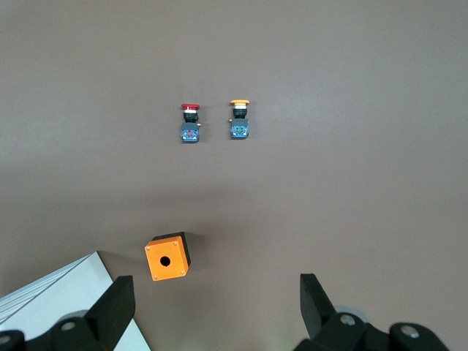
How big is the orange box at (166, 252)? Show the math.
Real size ≈ 9.1 cm
Opposite edges: (163, 235), (172, 278)
Apparent size = √((172 − 163)² + (278 − 235)²) = 44 px
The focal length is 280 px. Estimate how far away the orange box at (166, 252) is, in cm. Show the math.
Depth = focal length × real size / apparent size = 280 × 9.1 / 44 = 57.9 cm
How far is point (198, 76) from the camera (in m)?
0.599
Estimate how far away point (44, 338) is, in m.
0.104
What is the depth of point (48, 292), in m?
0.472
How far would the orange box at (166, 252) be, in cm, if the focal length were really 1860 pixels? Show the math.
Depth = focal length × real size / apparent size = 1860 × 9.1 / 44 = 384.7 cm
